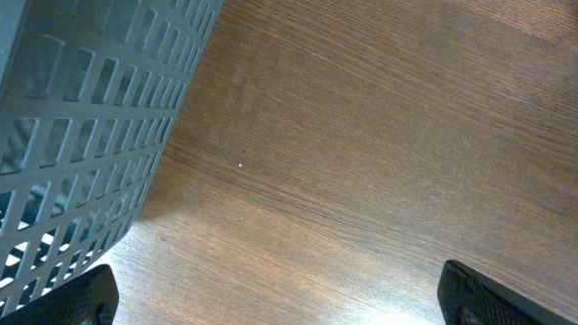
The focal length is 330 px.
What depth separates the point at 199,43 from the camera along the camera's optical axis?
328 millimetres

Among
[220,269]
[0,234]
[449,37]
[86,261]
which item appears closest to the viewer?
[0,234]

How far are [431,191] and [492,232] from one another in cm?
8.2

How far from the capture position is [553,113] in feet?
1.14

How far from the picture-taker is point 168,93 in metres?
0.30

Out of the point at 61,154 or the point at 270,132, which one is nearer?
the point at 61,154

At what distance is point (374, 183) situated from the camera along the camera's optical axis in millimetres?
365

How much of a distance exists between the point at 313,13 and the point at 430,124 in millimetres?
174

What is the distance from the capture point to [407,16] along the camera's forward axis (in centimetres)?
34.9

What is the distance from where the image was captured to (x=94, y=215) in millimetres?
247

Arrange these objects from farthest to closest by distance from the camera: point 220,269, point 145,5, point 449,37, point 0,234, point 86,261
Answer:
point 220,269
point 449,37
point 86,261
point 145,5
point 0,234

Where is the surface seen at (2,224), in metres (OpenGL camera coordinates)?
(-0.136, -0.030, -0.150)

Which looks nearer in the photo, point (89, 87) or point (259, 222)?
point (89, 87)

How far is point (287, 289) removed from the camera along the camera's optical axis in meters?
0.38

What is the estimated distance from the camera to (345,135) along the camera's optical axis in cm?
36.3

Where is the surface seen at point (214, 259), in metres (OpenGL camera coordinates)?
(-0.089, -0.115, -0.384)

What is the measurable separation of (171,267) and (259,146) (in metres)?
0.18

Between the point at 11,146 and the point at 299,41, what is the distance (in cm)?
28.6

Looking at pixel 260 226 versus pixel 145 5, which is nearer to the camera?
pixel 145 5

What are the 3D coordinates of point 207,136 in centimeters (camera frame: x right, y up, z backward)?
(-9.3, 2.9, -37.2)

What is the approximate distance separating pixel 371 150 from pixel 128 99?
248 millimetres

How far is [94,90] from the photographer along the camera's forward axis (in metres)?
0.17

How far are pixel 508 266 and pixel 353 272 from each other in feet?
0.56
